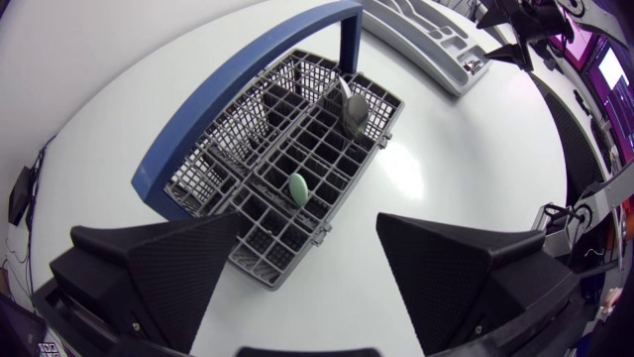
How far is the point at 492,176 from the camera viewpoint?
0.30 meters

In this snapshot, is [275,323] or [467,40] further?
[467,40]

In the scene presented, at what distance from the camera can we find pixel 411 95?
1.230ft

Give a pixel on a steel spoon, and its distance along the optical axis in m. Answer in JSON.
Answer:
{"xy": [352, 109], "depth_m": 0.185}

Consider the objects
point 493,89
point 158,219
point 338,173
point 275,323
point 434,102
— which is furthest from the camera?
point 493,89

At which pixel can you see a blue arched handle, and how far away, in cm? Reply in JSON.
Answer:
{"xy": [226, 79], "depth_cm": 9.7}

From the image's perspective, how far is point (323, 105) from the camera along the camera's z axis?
0.711 ft

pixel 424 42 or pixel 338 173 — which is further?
pixel 424 42

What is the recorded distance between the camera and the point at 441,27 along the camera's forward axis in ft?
1.61

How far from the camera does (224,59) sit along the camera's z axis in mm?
421

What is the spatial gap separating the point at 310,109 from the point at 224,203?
11.4 centimetres

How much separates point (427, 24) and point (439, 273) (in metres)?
0.66

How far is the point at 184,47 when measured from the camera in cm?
45.6

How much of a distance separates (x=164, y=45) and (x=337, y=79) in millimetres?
566

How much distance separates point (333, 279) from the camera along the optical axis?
0.819 feet

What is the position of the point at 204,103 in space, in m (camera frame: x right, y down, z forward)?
(-0.047, -0.027, 0.093)

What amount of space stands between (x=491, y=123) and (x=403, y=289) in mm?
469

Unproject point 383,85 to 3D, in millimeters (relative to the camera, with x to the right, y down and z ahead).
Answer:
(141, -141, 384)

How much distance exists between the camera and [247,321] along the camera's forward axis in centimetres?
22.4
